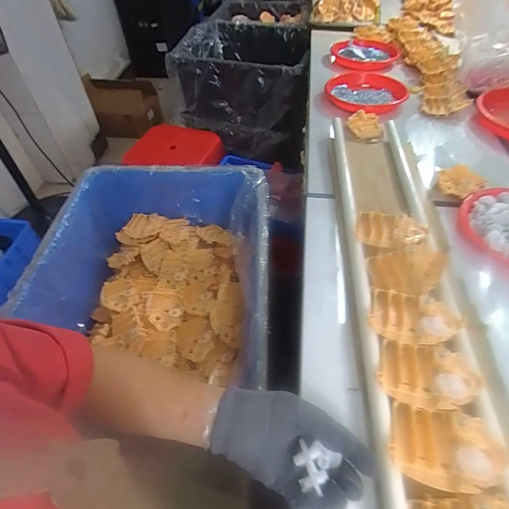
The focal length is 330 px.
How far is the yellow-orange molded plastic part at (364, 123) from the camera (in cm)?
74.7
